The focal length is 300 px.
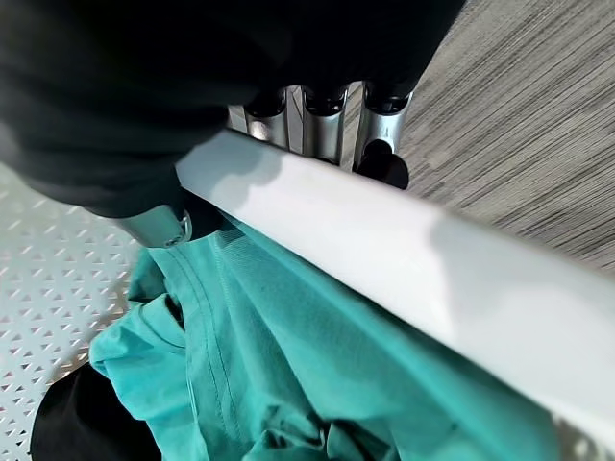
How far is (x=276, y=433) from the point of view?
4.19 inches

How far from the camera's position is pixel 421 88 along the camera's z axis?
0.871 meters

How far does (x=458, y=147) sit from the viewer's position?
0.755 m

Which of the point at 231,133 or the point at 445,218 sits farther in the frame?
the point at 231,133

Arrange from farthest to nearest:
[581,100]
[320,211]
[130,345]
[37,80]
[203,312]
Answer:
[581,100] → [130,345] → [203,312] → [320,211] → [37,80]

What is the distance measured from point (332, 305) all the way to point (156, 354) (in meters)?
0.144

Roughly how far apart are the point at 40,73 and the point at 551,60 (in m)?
0.922

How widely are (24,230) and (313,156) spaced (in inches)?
7.51

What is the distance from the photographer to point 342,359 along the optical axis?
87 millimetres

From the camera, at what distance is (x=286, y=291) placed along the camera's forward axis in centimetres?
9.4

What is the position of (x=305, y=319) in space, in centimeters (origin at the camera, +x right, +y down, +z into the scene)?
(0.4, 2.2, 9.1)

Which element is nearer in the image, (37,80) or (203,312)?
(37,80)

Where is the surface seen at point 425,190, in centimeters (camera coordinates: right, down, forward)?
(34.7, -14.4, 79.6)

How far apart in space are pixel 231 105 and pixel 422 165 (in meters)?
0.852

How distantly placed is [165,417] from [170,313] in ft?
0.211

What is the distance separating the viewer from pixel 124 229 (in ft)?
0.275

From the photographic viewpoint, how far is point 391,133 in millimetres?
108

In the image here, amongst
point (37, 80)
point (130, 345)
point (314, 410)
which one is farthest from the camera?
point (130, 345)

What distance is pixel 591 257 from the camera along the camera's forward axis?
1.797ft

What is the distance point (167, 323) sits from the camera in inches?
6.71

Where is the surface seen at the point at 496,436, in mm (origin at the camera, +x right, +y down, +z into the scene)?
(43, 41, 64)

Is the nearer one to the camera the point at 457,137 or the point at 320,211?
the point at 320,211

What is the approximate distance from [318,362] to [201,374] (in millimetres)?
76
